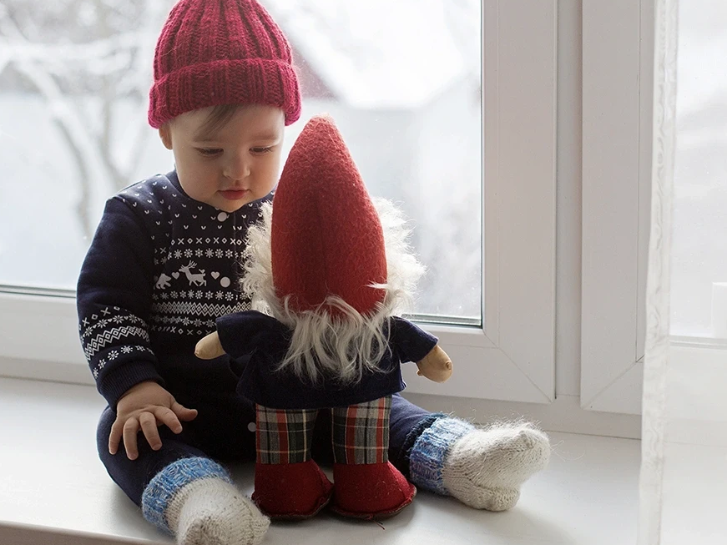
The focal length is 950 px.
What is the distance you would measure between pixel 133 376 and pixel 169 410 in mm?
48

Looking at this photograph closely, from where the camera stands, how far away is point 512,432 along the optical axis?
84 cm

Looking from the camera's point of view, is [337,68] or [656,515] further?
[337,68]

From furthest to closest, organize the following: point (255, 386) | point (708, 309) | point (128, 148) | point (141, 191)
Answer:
point (128, 148) → point (141, 191) → point (255, 386) → point (708, 309)

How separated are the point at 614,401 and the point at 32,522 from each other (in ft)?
1.95

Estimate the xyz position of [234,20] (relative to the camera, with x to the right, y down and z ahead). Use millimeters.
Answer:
(-123, -240, 901)

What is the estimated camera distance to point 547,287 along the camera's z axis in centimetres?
102

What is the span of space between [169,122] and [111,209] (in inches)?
4.4

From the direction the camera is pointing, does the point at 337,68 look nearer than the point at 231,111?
No

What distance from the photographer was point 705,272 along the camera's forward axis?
660mm

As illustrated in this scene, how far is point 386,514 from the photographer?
84 centimetres

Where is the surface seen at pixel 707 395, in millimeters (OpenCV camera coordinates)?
(236, 84, 664)

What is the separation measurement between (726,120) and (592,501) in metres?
0.41

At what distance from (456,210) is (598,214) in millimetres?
170

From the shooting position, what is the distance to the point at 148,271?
3.15 feet

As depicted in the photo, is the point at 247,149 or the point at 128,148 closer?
the point at 247,149

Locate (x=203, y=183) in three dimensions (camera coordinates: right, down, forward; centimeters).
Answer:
(-16, -9, 93)

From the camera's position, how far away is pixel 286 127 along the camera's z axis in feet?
3.49

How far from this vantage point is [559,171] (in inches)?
39.3

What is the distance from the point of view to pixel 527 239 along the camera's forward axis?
1010 mm

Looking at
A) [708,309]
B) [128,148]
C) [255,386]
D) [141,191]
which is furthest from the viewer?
[128,148]

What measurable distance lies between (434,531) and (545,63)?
18.7 inches

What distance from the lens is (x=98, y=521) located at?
33.3 inches
